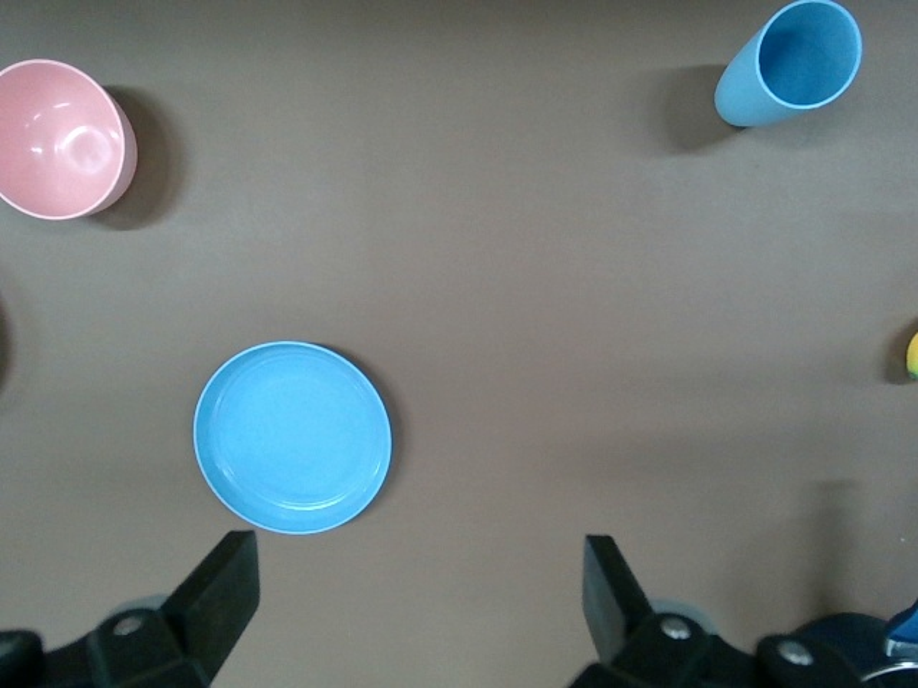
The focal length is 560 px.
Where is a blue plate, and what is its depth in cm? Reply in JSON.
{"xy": [291, 422], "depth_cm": 56.4}
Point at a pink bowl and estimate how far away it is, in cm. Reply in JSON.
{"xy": [68, 146], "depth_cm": 52.3}
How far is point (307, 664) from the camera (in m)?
0.60
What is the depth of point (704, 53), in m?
0.51
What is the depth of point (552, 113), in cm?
51.7
